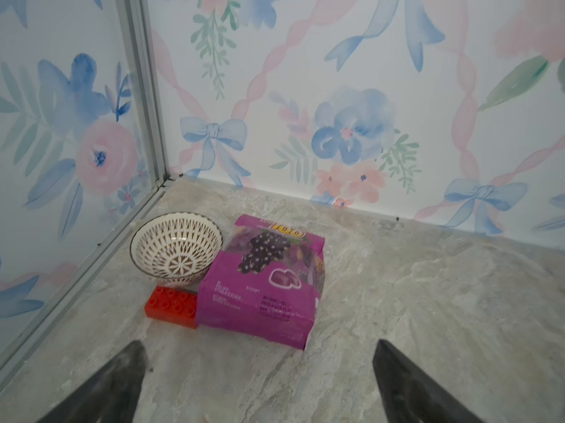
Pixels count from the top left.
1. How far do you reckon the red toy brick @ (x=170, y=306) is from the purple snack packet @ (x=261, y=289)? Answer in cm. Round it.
11 centimeters or so.
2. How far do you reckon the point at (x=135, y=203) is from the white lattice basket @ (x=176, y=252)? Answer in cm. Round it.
23 centimeters or so.
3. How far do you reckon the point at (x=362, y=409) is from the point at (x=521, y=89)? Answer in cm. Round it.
51 centimeters or so.
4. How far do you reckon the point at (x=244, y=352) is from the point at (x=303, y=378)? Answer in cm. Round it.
7 centimeters or so.
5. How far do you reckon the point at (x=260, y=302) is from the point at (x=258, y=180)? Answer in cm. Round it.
34 centimeters or so.
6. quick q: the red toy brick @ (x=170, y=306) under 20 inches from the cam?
Yes.
